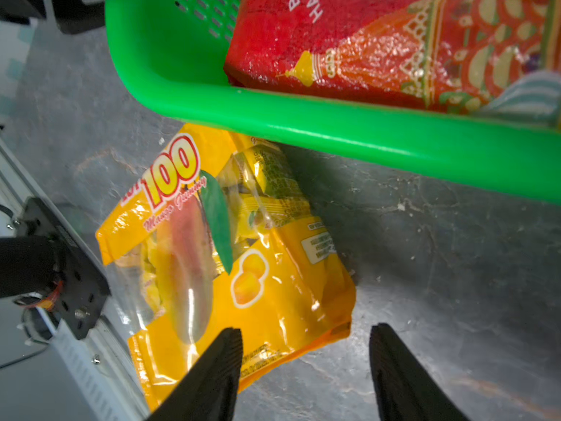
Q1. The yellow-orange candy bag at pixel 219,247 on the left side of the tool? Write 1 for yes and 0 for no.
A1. 1

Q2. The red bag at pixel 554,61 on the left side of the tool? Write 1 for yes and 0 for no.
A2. 0

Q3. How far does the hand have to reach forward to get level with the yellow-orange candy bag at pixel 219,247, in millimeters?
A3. 58

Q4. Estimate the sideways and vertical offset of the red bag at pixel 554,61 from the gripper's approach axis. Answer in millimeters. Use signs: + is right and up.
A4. (83, 92)

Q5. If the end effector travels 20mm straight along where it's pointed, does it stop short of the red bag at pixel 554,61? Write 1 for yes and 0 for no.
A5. 1

